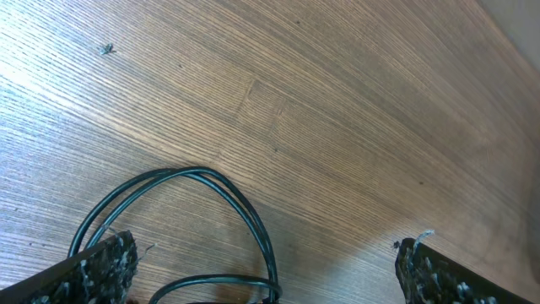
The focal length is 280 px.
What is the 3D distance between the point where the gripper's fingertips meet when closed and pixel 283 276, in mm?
197

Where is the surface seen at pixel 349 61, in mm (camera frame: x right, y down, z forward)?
(87, -101, 302)

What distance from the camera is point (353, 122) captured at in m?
0.30

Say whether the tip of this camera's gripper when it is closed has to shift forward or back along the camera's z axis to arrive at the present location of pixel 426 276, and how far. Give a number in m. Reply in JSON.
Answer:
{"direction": "back", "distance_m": 0.017}

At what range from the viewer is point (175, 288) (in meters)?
0.23

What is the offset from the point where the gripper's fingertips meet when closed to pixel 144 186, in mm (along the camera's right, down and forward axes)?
(-97, -8, 117)

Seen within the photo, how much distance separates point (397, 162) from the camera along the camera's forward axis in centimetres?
33.2

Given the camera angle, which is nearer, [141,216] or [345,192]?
[141,216]

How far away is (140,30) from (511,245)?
1.941 ft

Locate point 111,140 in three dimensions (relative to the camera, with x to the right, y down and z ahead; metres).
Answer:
(-0.123, -0.009, 0.210)

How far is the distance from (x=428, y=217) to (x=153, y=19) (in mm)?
383

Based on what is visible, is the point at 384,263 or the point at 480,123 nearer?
the point at 384,263

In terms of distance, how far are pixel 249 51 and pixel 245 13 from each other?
0.04m

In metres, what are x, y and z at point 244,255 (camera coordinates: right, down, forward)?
(-0.025, 0.095, 0.254)

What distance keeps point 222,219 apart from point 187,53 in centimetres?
14.8

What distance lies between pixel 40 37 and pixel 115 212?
0.442 feet

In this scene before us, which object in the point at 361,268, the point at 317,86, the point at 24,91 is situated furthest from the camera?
the point at 361,268

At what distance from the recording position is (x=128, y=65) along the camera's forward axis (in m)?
0.21

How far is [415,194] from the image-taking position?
346 millimetres

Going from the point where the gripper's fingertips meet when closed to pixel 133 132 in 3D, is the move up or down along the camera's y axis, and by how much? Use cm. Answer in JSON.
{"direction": "up", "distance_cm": 5.0}

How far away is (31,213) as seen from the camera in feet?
0.62

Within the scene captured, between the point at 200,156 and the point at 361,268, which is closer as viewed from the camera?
the point at 200,156

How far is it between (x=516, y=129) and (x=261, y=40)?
448 millimetres

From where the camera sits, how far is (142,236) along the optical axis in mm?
219

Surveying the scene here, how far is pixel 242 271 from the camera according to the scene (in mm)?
254

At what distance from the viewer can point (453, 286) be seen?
0.07 m

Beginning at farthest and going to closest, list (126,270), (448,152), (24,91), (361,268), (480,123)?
(480,123) → (448,152) → (361,268) → (24,91) → (126,270)
